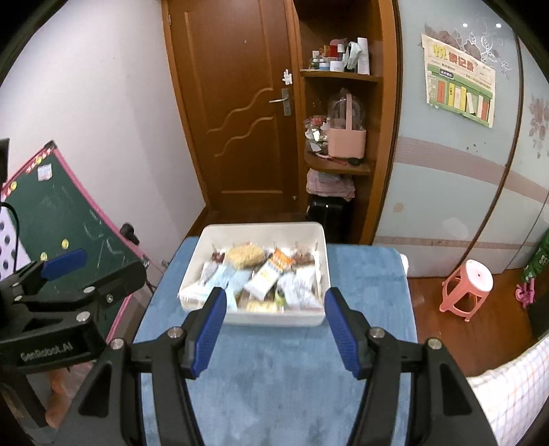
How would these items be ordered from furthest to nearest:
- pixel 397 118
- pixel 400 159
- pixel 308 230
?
1. pixel 400 159
2. pixel 397 118
3. pixel 308 230

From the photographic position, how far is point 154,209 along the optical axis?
3.926 ft

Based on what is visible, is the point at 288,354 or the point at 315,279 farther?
the point at 315,279

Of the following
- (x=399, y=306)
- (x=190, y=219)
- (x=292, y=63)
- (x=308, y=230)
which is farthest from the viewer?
(x=190, y=219)

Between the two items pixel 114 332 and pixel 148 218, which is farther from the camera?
pixel 148 218

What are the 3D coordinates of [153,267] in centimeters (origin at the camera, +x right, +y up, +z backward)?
(-79.6, -20.3, -120.4)

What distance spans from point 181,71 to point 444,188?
1.764 m

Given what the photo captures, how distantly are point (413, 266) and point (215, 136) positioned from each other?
1644mm

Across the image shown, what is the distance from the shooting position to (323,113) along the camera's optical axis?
3.755ft

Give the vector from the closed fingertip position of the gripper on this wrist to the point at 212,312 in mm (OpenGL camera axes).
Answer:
(-32, 0, 34)

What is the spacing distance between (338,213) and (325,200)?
110mm

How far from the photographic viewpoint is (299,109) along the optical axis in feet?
3.818

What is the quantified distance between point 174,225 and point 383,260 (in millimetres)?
1381

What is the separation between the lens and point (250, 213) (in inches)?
71.37

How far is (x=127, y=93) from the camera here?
0.751 meters

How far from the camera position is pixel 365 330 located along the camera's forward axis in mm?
77

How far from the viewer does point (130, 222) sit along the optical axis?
99.2 centimetres

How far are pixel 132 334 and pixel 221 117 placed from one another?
5.108 feet

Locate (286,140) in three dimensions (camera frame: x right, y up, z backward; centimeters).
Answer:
(7.9, 67.0, -135.2)

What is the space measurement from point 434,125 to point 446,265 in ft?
3.158

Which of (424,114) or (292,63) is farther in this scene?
(292,63)

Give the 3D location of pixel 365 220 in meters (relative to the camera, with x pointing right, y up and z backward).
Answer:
(0.426, 0.076, -0.924)

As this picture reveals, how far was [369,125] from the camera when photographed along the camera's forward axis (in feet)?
2.419

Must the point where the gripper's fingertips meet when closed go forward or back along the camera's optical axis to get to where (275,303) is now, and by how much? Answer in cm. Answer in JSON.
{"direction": "forward", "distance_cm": 27.4}

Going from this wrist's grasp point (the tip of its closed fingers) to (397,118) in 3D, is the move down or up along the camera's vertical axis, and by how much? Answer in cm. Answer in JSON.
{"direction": "up", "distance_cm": 46.8}

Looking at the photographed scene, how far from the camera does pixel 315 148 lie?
3.290 feet

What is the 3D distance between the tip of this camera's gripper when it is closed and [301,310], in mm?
301
